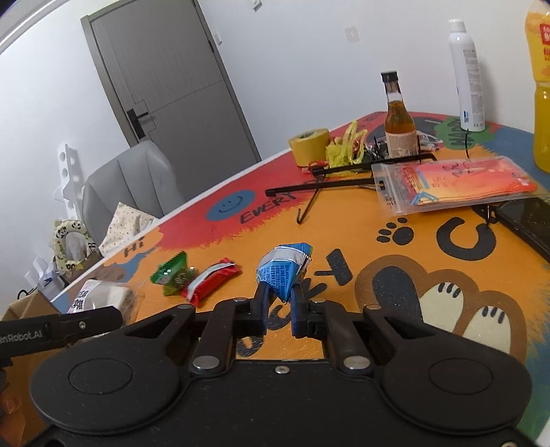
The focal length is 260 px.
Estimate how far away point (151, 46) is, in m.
1.332
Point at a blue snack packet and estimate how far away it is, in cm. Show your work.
Location: (283, 271)
Edges: (264, 255), (301, 276)
Span in pixels = √((301 − 264)² + (276 − 255)²) = 43 px
Actual span ≈ 2.6 cm
Distance from the camera = focal length × actual span / span in pixels = 260 × 2.6 / 43 = 15.7 cm
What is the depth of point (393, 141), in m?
0.351
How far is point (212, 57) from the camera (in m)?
1.582
